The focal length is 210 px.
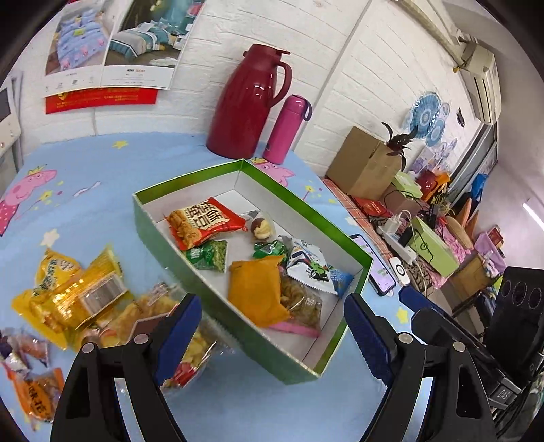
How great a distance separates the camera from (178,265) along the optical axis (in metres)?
0.195

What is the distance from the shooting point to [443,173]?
1151 mm

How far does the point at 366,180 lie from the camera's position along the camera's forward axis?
741mm

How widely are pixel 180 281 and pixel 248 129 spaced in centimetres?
39.5

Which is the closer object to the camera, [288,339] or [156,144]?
[288,339]

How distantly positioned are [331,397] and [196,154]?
0.536m

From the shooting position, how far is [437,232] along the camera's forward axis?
1.036 metres

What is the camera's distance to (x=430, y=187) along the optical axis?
1160 millimetres

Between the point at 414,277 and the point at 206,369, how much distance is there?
0.676 metres

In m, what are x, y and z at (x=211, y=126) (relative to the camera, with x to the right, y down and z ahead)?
(-0.153, -0.284, 0.456)

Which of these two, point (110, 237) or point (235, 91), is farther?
point (235, 91)

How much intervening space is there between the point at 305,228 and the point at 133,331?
0.285 metres

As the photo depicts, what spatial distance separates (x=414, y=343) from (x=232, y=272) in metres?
0.214

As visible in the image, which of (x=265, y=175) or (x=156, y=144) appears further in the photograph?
(x=156, y=144)

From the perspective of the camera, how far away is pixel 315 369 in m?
0.171

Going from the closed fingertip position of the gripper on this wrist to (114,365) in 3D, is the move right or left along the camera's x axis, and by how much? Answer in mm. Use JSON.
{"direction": "left", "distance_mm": 61}

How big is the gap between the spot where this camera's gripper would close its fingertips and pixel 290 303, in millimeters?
103

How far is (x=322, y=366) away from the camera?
16.3 cm

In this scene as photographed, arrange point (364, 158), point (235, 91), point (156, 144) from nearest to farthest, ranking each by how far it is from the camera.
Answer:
1. point (235, 91)
2. point (156, 144)
3. point (364, 158)

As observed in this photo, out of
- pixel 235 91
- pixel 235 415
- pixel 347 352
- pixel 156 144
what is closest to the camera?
pixel 235 415

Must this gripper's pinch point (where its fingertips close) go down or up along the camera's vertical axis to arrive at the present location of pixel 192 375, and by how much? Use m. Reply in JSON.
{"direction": "down", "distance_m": 0.077}

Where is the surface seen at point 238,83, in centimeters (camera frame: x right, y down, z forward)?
(-7.8, -35.4, 37.4)

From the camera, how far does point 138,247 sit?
0.784 feet

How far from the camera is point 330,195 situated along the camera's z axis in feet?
1.749

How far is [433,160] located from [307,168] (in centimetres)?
119.8

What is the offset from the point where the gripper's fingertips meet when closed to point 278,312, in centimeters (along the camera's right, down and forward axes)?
(0.7, 4.3, 8.0)

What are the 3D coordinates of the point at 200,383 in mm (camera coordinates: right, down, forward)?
(-73, 145, 166)
